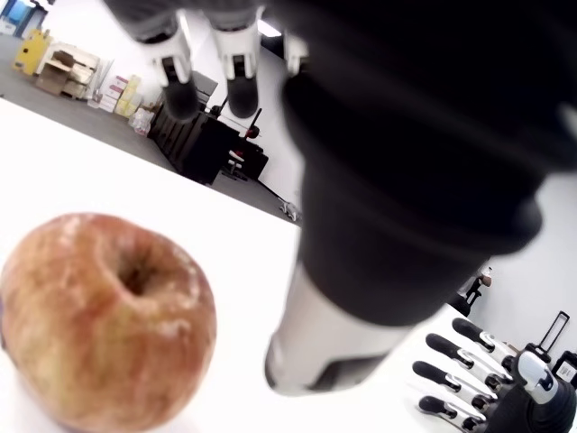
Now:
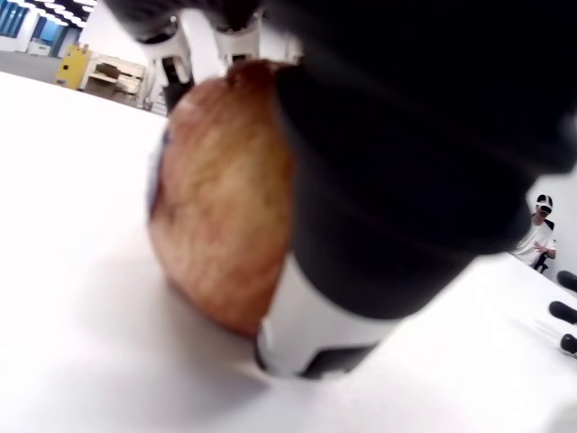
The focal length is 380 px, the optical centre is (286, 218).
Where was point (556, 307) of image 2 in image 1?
[421, 366]
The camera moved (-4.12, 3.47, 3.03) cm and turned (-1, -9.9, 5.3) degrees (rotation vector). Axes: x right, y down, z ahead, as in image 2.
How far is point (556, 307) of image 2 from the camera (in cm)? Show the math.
Match in image 1: (421, 366)
Lens distortion: too large to triangulate
Estimated depth ≈ 20.6 cm
